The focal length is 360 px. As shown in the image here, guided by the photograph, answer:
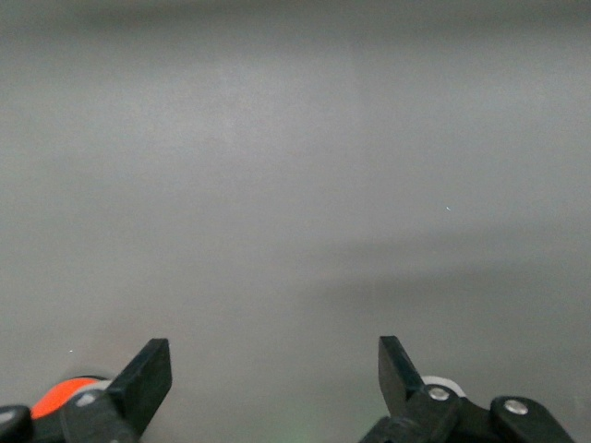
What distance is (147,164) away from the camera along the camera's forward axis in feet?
1.948

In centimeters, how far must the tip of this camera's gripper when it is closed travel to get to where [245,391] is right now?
56.4

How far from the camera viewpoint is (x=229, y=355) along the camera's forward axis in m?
0.651

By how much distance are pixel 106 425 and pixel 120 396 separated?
2.7 centimetres

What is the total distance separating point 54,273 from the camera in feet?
2.066

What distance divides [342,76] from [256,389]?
0.571 metres

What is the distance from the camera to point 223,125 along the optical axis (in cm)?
58.0

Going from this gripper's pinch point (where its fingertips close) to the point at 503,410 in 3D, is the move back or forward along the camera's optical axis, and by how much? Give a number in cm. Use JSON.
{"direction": "back", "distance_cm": 6.8}

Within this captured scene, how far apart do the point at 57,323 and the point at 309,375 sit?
1.541 ft

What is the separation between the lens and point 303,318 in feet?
2.086

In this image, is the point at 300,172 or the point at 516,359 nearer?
the point at 300,172

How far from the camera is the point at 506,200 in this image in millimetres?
593

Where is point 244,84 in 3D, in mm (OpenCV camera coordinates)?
(-86, -225, 569)

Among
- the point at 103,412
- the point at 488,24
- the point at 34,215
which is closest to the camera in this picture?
the point at 103,412

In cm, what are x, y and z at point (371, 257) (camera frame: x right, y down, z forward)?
(12.6, 5.6, 61.4)

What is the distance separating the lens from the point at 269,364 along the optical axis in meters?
0.653

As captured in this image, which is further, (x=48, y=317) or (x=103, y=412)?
(x=48, y=317)

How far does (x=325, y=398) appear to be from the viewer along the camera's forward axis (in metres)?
0.663

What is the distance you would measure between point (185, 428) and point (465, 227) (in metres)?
0.636

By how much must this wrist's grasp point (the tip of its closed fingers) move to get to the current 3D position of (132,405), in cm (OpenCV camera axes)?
(-4.5, -0.2, -4.5)

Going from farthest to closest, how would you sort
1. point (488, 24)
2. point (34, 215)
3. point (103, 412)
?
1. point (34, 215)
2. point (488, 24)
3. point (103, 412)

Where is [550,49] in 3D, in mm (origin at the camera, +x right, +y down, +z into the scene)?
(392, -274, 552)

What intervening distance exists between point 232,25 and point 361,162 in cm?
29.6

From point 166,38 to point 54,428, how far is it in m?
0.593

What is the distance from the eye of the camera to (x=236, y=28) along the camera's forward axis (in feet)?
1.819

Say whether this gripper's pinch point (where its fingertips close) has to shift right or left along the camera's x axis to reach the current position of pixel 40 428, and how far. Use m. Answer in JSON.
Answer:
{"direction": "left", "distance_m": 0.064}
